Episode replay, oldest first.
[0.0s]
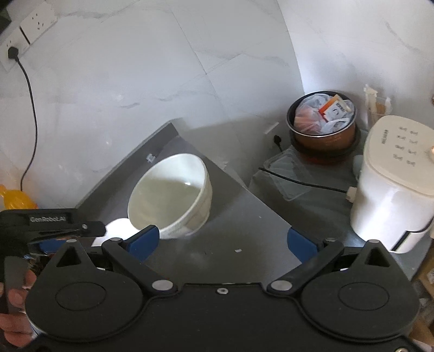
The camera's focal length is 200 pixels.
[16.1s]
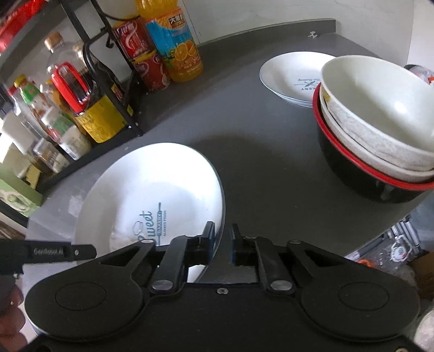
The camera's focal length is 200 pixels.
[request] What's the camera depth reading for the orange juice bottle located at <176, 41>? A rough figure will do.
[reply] approx. 13 inches
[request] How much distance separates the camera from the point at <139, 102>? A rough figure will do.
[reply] approx. 16 inches
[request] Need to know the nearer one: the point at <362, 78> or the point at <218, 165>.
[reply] the point at <362, 78>
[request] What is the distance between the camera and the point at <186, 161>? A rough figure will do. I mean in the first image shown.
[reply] approx. 14 inches
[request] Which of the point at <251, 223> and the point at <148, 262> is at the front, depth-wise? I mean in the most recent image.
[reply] the point at <148, 262>
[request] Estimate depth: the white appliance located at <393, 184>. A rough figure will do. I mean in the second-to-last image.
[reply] approx. 9 inches
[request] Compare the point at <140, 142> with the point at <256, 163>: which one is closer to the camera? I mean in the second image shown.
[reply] the point at <256, 163>
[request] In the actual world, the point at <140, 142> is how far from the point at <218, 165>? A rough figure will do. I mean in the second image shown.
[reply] approx. 7 inches
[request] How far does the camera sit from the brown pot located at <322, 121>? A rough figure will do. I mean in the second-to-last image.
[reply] approx. 20 inches
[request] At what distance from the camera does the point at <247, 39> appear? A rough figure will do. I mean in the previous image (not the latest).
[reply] approx. 21 inches
